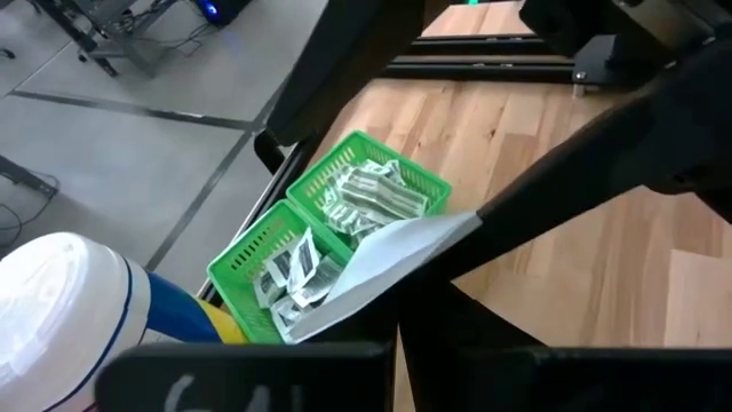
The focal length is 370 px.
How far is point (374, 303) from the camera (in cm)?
7.3
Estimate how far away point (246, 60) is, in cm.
263.2
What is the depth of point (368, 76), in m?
0.091
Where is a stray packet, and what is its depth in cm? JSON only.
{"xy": [316, 290], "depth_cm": 35.3}
